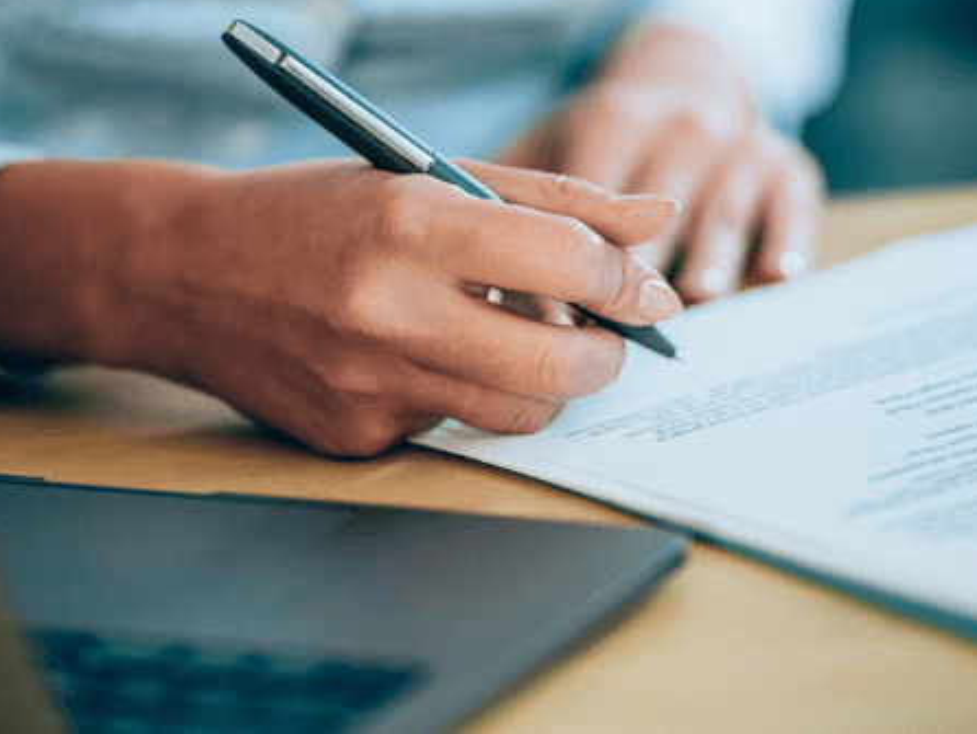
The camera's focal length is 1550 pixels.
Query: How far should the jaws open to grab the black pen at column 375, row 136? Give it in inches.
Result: 0.4 inches
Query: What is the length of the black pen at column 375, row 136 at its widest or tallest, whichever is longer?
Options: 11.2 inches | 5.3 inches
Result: 5.3 inches
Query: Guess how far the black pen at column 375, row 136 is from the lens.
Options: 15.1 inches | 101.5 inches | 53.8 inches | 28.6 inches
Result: 15.1 inches
